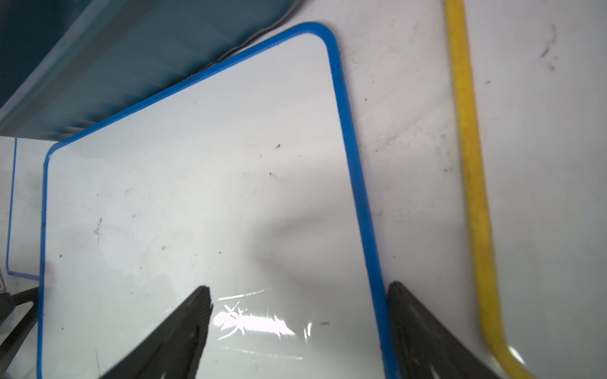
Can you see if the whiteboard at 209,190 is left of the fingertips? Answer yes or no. Yes
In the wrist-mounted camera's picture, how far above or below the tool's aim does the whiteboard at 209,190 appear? Up by 19mm
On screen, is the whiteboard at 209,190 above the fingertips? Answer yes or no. Yes
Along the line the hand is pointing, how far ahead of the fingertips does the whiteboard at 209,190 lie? ~65mm
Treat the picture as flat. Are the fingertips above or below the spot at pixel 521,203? Below
